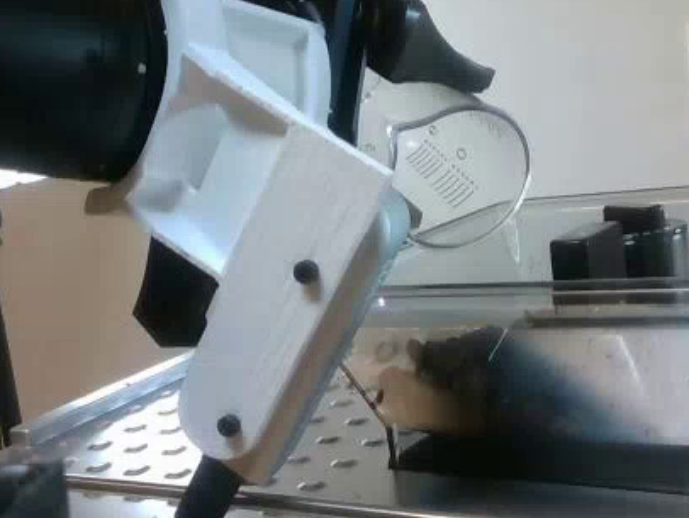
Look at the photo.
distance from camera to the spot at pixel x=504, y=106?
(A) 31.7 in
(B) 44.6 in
B

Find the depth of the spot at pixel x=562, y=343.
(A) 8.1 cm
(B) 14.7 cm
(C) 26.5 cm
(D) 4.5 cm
C

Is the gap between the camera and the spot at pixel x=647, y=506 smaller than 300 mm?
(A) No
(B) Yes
B

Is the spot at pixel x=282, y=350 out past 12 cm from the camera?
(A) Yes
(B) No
A

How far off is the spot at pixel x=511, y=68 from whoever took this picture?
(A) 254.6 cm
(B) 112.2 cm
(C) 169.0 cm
B

